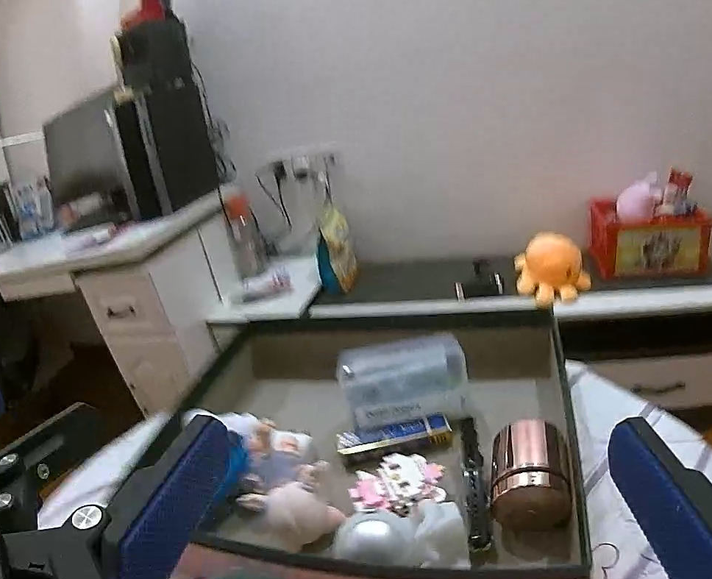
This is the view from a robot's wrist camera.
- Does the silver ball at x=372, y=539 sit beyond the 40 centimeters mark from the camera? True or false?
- false
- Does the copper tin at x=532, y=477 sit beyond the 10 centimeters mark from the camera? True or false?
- true
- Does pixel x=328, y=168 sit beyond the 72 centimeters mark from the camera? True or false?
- true
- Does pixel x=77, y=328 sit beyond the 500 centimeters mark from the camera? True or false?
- false
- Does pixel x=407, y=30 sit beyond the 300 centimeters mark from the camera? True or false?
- false
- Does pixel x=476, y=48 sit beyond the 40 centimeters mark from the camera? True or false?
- true
